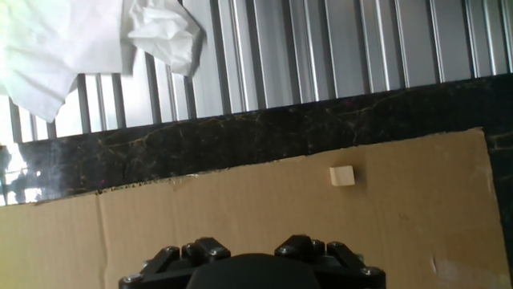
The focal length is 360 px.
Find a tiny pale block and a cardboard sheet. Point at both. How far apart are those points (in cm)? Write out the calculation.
Tiny pale block: at (342, 172), depth ~ 37.8 cm
Cardboard sheet: at (414, 217), depth ~ 39.5 cm
Difference in the image plane ~ 9.5 cm
Depth difference = 39.5 - 37.8 = 1.7 cm
Straight-line distance = sqrt(difference in the image plane**2 + depth difference**2) = sqrt(9.5**2 + 1.7**2) = 9.7 cm
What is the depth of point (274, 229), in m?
0.40
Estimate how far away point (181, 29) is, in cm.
39.0
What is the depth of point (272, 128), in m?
0.41
